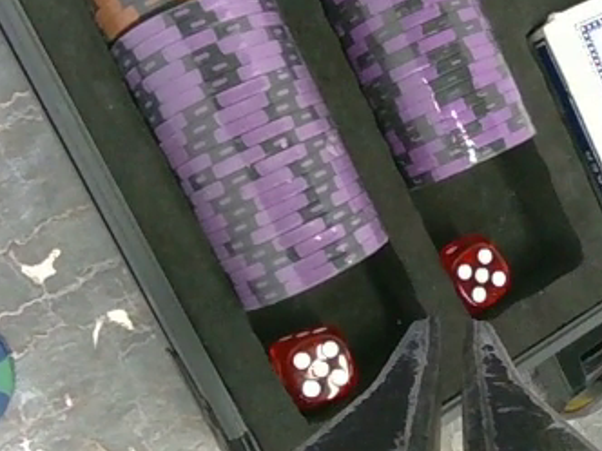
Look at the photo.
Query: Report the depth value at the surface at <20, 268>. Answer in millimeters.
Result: 235 mm
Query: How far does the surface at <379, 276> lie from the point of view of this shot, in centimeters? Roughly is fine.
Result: 21 cm
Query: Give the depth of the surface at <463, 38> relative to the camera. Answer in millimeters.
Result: 191 mm
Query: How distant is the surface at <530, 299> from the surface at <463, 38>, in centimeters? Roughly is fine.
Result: 7 cm
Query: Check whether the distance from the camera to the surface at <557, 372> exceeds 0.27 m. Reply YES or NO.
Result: NO
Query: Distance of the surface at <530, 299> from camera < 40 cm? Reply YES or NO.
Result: YES
